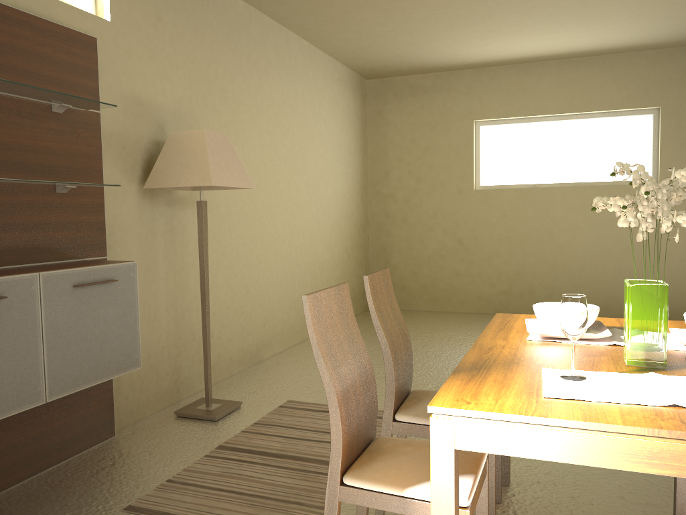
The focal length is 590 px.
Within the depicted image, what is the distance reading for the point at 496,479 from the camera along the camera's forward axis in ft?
8.43

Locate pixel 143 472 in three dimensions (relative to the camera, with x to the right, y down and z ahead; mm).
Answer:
(-993, 1066, 2951)

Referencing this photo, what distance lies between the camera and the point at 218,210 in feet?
14.7

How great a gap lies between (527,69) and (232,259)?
14.5 ft

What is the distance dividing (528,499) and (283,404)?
71.7 inches

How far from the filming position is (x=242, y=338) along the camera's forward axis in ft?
15.9

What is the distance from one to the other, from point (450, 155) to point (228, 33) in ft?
11.8

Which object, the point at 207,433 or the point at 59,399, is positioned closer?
the point at 59,399

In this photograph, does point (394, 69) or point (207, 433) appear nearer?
point (207, 433)

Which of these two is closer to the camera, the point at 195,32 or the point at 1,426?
the point at 1,426

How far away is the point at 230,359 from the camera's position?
4679mm

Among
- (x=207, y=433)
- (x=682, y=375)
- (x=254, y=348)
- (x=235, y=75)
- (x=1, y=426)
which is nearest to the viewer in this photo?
(x=682, y=375)

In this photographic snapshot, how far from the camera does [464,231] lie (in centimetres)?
739

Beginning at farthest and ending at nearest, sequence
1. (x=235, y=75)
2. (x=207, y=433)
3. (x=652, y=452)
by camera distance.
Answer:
(x=235, y=75) > (x=207, y=433) > (x=652, y=452)

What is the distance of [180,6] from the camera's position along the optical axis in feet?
13.3

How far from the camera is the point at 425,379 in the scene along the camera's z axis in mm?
4520

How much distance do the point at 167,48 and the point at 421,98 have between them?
4.19 meters

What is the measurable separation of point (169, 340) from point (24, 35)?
78.8 inches

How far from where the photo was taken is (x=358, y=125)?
24.3 feet

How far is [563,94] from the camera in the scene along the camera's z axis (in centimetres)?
686

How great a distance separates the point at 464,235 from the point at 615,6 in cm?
308

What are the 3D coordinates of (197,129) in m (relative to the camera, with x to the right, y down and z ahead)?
(-1.04, -0.92, 4.24)

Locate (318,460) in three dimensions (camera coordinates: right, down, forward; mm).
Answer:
(-125, 1040, 3048)
